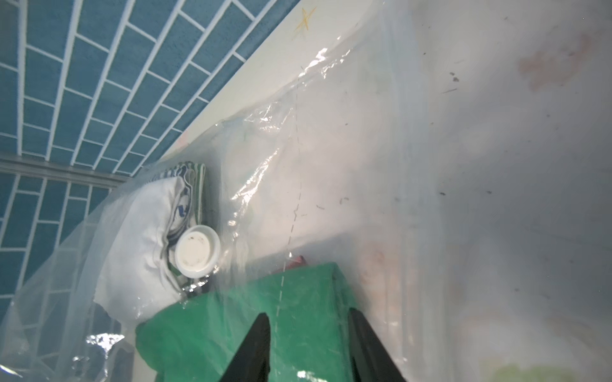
Please report the up or down distance, in the wrist camera image, between the gripper's pointing line and the green garment at (190, 340). Round it. down 6 inches
How much more forward travel do the fingers need to be level with the green garment at (190, 340)? Round it. 3 inches
